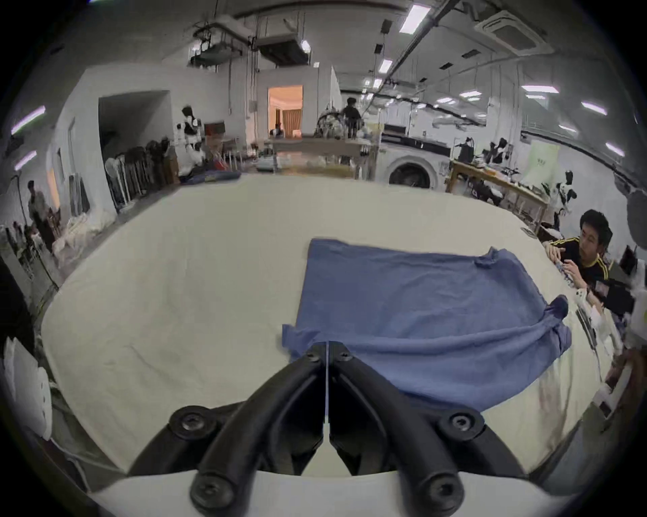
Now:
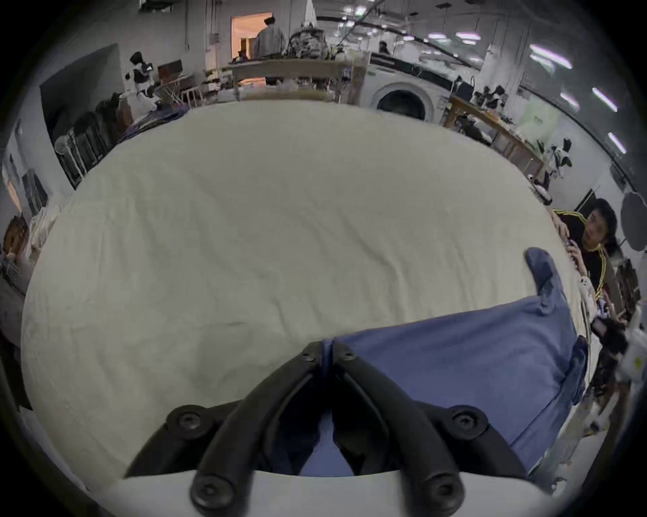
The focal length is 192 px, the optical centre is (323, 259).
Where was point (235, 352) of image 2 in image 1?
[280, 301]
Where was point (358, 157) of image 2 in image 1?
[361, 219]
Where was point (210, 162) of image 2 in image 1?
[267, 216]
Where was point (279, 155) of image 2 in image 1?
[311, 217]
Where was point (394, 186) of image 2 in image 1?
[382, 236]
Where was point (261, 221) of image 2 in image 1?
[300, 249]
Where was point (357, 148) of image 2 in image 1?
[362, 214]
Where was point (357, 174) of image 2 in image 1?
[358, 229]
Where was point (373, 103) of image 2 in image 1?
[385, 177]
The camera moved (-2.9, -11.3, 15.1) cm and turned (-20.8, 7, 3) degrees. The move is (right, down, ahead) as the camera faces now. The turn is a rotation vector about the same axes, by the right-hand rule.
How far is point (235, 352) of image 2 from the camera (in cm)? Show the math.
Same point in image 1: (280, 301)
Lens distortion: too large to triangulate
Depth ≈ 13.7 cm
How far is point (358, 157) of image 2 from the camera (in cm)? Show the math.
Same point in image 1: (361, 219)
Lens distortion: too large to triangulate
Depth ≈ 32.0 cm
